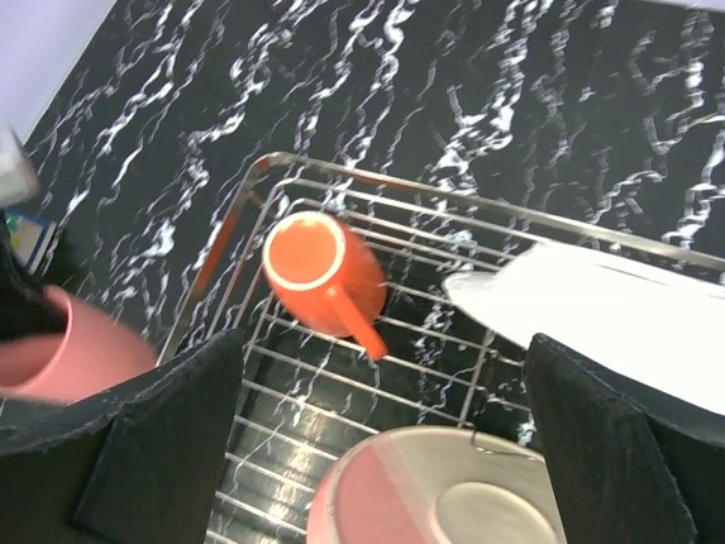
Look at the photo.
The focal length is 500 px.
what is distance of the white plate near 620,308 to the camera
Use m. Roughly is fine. 0.23 m
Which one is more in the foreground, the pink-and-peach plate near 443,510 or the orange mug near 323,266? The pink-and-peach plate
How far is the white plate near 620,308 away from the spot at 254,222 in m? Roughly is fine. 0.37 m
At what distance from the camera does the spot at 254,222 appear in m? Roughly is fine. 0.51 m
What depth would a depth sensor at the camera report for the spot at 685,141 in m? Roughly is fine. 0.45 m
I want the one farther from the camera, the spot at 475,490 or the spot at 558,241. The spot at 558,241
